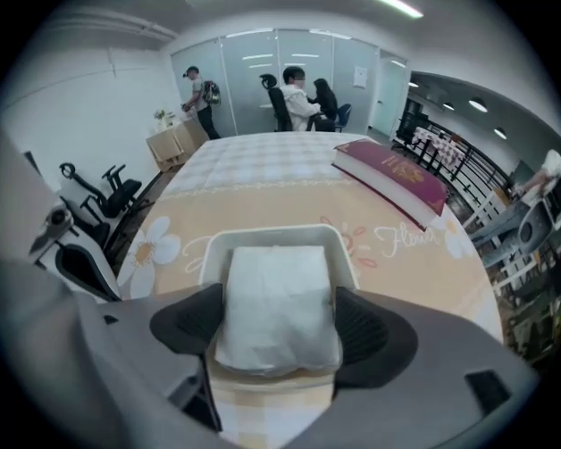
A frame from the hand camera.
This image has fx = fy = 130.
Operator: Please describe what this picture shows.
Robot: A gripper reaches toward a white stack in a pale tray on a flower-patterned tablecloth, with a dark red book nearby and several people and office chairs in the room behind.
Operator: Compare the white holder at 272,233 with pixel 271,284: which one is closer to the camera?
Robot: pixel 271,284
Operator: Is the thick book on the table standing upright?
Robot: No, the book is lying flat on the table.
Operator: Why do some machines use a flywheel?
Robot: A flywheel stores rotational energy and helps keep the machine's speed steady.
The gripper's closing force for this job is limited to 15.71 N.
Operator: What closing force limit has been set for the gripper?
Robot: The closing force is limited to 15.71 N.
